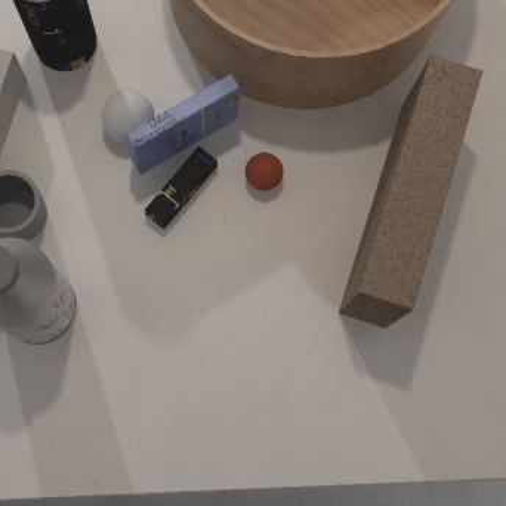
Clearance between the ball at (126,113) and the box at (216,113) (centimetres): 0.7
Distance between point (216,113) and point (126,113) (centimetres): 7.0
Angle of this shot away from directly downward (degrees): 12
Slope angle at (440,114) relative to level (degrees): 0
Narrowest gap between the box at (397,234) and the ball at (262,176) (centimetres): 7.5
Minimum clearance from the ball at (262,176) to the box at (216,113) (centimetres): 3.8
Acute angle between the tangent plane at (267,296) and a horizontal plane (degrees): 0
